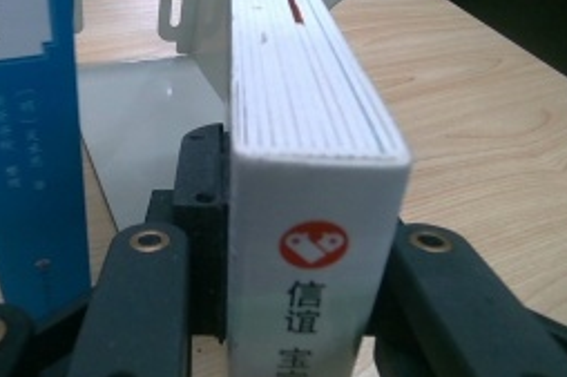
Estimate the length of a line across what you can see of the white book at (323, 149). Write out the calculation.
Real size ~ 2.0 cm
Opposite edges: (233, 149), (407, 149)
Apparent size = 407 - 233 = 174 px
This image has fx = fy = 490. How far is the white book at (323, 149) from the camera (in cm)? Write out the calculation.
Distance from the camera = focal length * real size / apparent size = 490 * 2.0 / 174 = 5.6 cm
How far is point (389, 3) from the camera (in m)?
0.44
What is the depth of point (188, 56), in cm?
32.1
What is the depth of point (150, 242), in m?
0.07
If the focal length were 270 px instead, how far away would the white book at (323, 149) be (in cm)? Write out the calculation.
Distance from the camera = focal length * real size / apparent size = 270 * 2.0 / 174 = 3.1 cm
